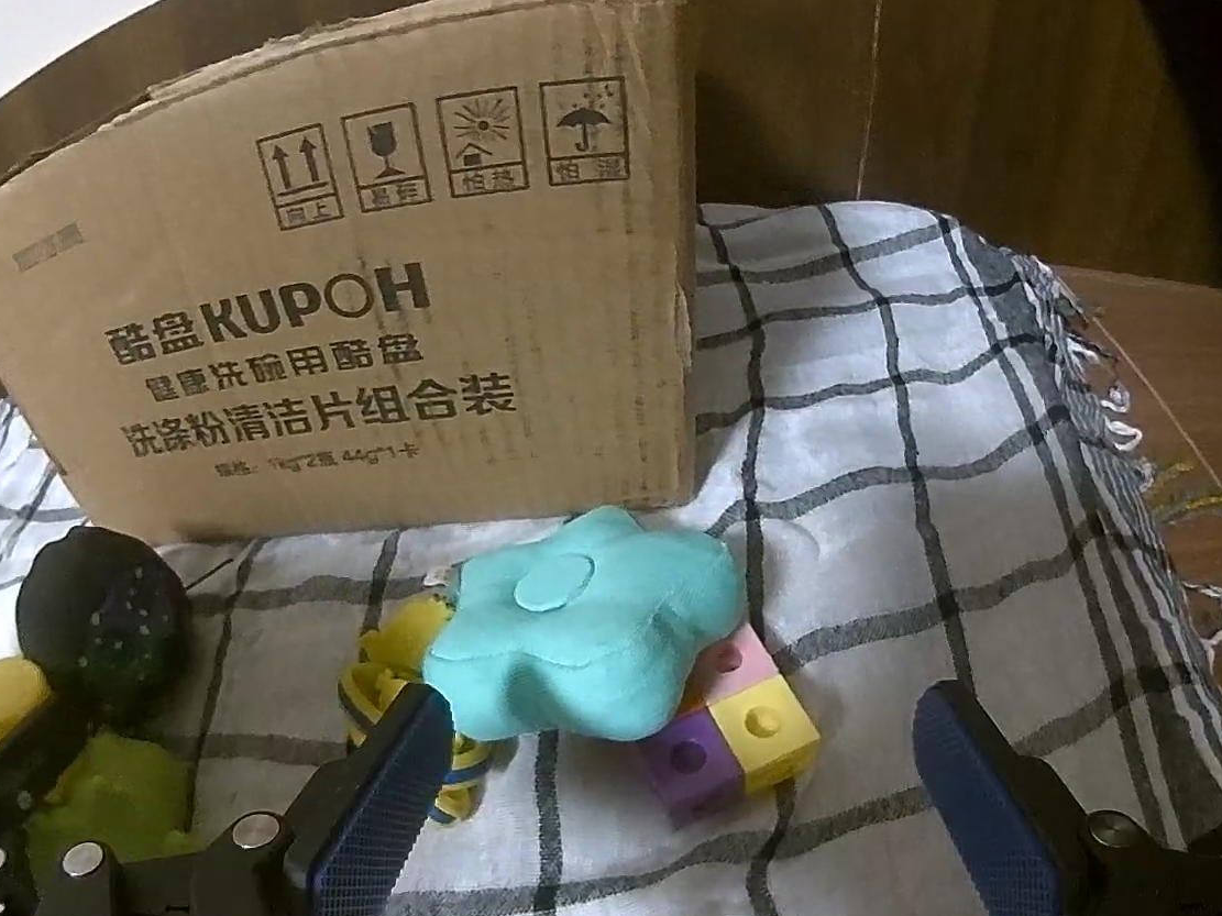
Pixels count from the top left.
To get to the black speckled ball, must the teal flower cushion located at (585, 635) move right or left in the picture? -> left
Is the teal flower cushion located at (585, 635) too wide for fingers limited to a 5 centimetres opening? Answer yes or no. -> yes
